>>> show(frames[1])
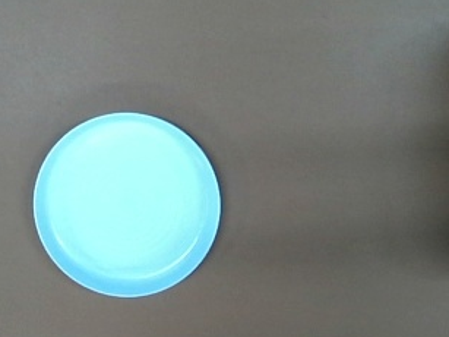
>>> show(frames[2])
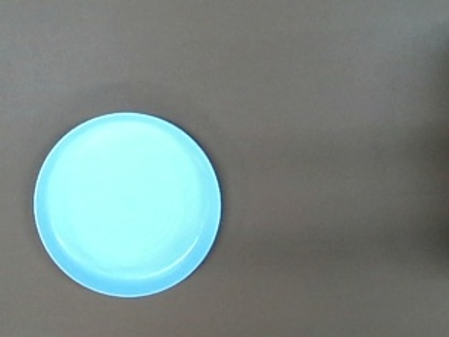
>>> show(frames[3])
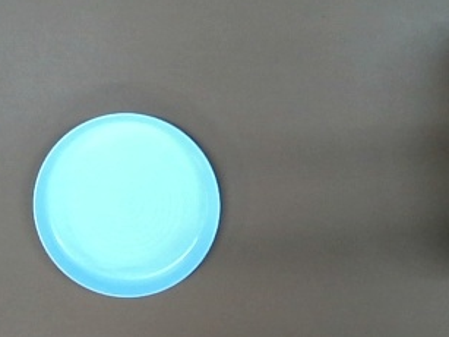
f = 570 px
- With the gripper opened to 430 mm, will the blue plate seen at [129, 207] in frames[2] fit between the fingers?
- Yes.
